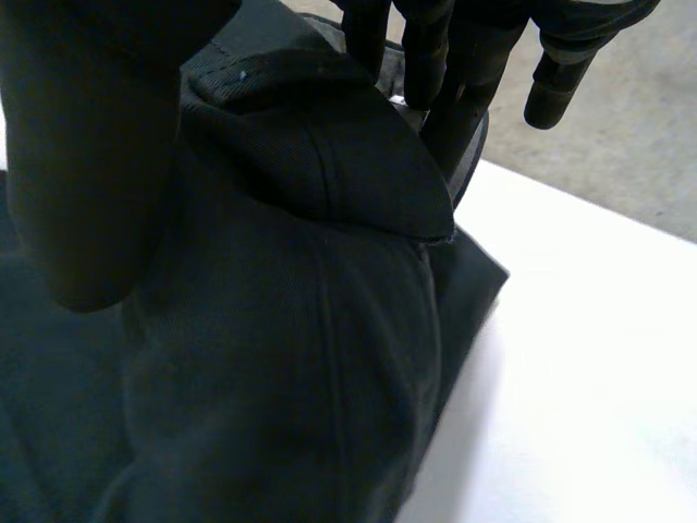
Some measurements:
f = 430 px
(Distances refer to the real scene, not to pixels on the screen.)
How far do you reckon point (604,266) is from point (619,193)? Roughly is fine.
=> about 8 inches
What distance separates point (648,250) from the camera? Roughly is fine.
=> about 18 inches
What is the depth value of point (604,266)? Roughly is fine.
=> about 15 inches
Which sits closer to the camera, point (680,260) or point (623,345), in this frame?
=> point (623,345)
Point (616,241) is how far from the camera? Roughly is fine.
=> about 18 inches
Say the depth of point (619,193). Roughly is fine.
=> about 22 inches
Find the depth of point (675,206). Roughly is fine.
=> about 21 inches
